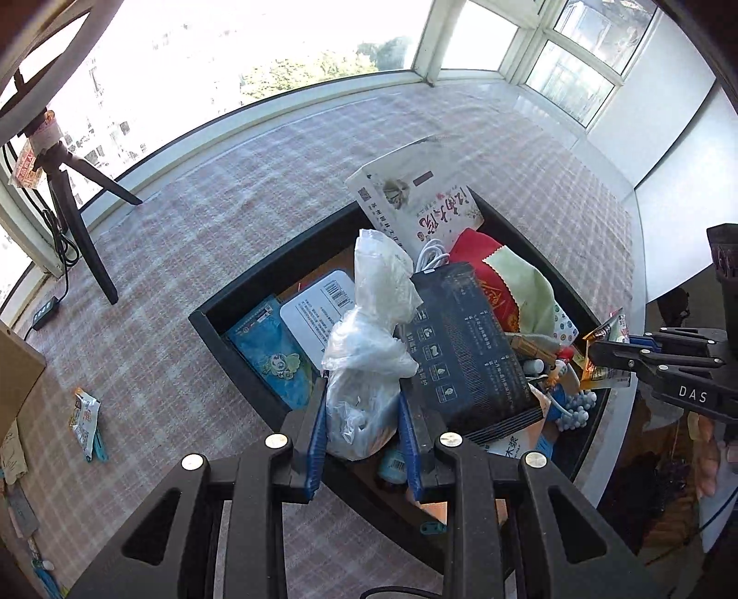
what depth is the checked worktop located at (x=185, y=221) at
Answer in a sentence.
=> The depth is 0.241 m.
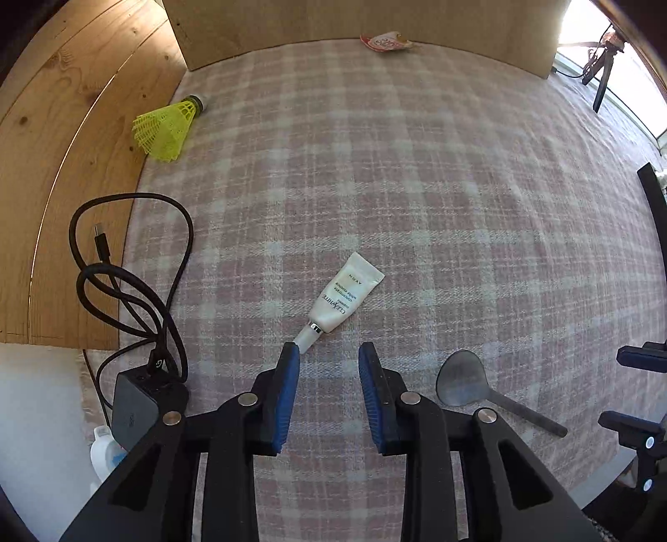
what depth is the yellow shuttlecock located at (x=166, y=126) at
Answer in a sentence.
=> The depth is 0.155 m.
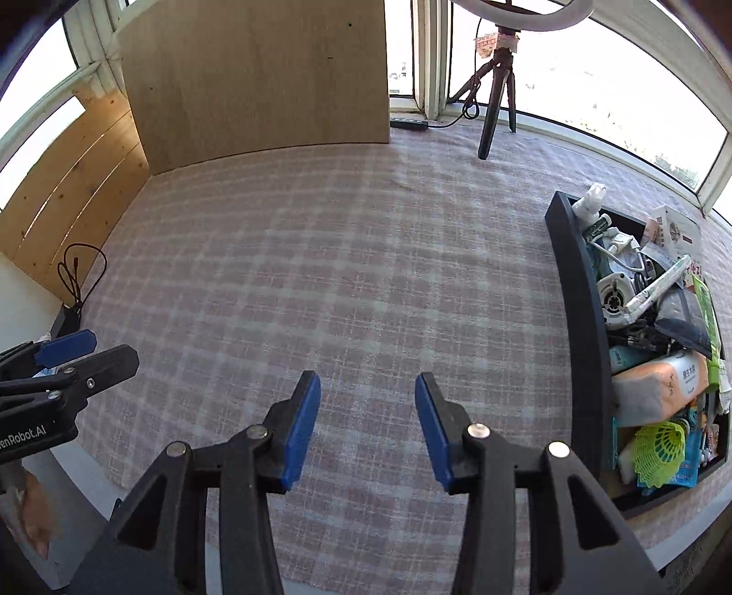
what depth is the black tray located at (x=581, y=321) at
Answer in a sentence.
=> The depth is 0.179 m.
